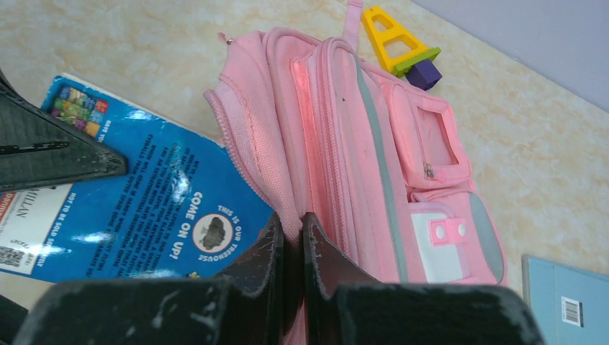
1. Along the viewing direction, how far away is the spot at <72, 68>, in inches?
About 16.5 inches
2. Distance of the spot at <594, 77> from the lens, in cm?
About 54.5 centimetres
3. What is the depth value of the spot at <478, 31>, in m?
About 0.573 metres
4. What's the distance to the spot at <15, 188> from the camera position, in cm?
About 17.2 centimetres
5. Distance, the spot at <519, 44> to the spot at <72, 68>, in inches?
About 28.6 inches
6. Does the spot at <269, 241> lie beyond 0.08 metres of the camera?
Yes
